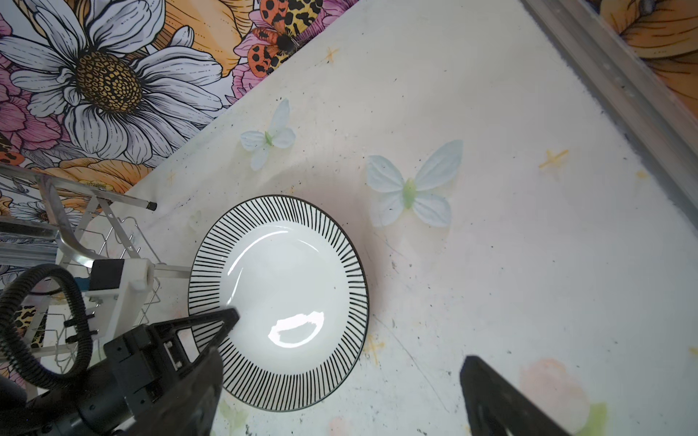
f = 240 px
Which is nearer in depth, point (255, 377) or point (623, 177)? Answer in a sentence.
Point (623, 177) is in front.

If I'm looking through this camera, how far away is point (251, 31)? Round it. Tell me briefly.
Looks like 38 centimeters.

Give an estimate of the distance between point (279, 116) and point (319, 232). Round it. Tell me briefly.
~23 centimeters

